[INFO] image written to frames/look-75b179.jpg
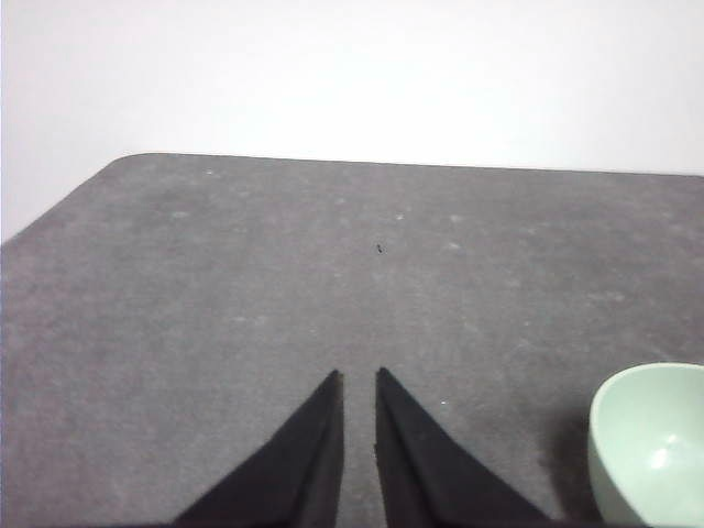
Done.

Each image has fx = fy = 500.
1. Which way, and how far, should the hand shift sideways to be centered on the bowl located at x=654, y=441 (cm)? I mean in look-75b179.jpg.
15.6 cm right.
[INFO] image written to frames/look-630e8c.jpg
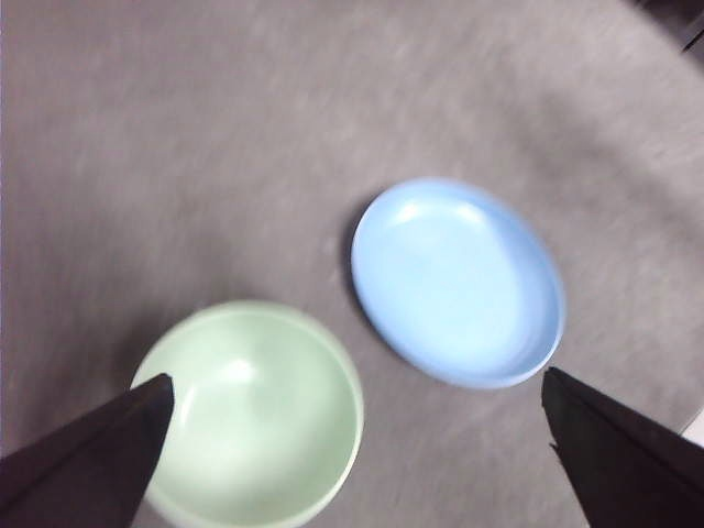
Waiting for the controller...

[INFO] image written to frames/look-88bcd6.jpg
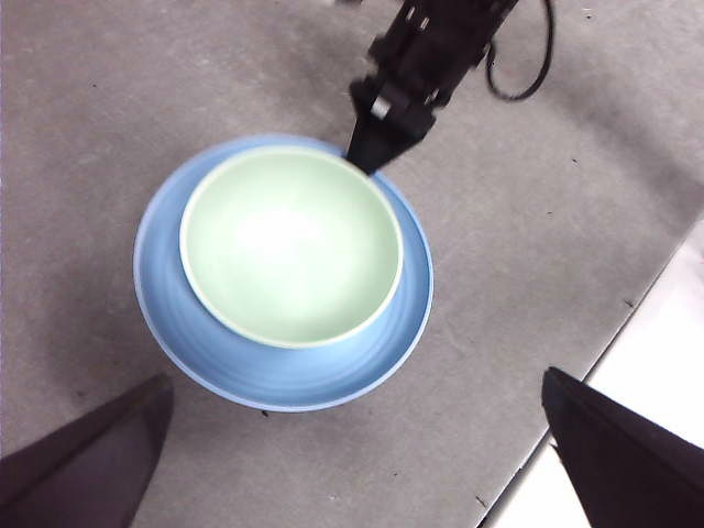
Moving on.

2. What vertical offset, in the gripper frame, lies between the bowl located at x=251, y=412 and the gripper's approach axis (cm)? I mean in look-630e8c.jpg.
14.4 cm down.
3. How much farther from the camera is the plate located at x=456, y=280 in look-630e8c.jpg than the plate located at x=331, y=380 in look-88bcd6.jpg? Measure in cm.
13.2 cm.
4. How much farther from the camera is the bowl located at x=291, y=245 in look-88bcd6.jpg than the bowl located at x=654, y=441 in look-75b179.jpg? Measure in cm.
9.0 cm.
